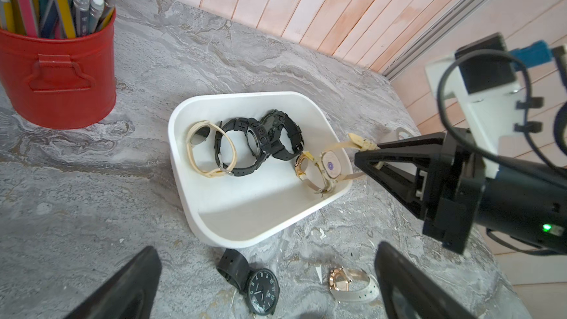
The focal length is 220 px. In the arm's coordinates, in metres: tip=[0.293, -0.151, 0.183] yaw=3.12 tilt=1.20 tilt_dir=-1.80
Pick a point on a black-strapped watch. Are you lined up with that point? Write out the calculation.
Black-strapped watch: pixel (256, 284)
Spot straight below the gripper: (187, 289)
Offset right in the image ~ 0.070 m
Offset up in the image ~ 0.006 m
Image right, in the arm's axes = (cos(yaw), sin(yaw)) = (cos(3.12), sin(3.12)) = (-1.000, 0.022)
Image up, in the arm's axes = (-sin(yaw), cos(yaw)) = (-0.022, -1.000)
Move = offset right * image right + offset up * image up = 0.070 * (-1.000, 0.022) + 0.006 * (-0.022, -1.000) = (-0.070, -0.004) m
New position = tip + move = (0.293, -0.151) + (-0.070, -0.004) = (0.223, -0.155) m
Distance to move = sqrt((-0.070)**2 + (-0.004)**2) = 0.070 m
Lined up (within 0.02 m)? 0.070 >= 0.02, so no
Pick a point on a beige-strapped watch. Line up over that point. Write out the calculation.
Beige-strapped watch: pixel (197, 135)
Spot straight below the gripper: (187, 289)
Offset right in the image ~ -0.025 m (as if seen from straight overhead; perspective puts the point's pixel right of the landing spot)
Offset up in the image ~ 0.152 m
Image right, in the arm's axes = (cos(yaw), sin(yaw)) = (cos(3.12), sin(3.12)) = (-1.000, 0.022)
Image up, in the arm's axes = (-sin(yaw), cos(yaw)) = (-0.022, -1.000)
Move = offset right * image right + offset up * image up = -0.025 * (-1.000, 0.022) + 0.152 * (-0.022, -1.000) = (0.022, -0.153) m
New position = tip + move = (0.293, -0.151) + (0.022, -0.153) = (0.315, -0.304) m
Distance to move = sqrt(0.022**2 + (-0.153)**2) = 0.155 m
Already lined up (within 0.02 m)? 0.155 >= 0.02, so no
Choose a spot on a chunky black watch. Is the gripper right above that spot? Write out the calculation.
Chunky black watch: pixel (241, 124)
Spot straight below the gripper: (187, 289)
Offset right in the image ~ 0.026 m
Offset up in the image ~ 0.176 m
Image right, in the arm's axes = (cos(yaw), sin(yaw)) = (cos(3.12), sin(3.12)) = (-1.000, 0.022)
Image up, in the arm's axes = (-sin(yaw), cos(yaw)) = (-0.022, -1.000)
Move = offset right * image right + offset up * image up = 0.026 * (-1.000, 0.022) + 0.176 * (-0.022, -1.000) = (-0.030, -0.175) m
New position = tip + move = (0.293, -0.151) + (-0.030, -0.175) = (0.263, -0.326) m
Distance to move = sqrt((-0.030)**2 + (-0.175)**2) = 0.178 m
Lined up (within 0.02 m)? 0.178 >= 0.02, so no
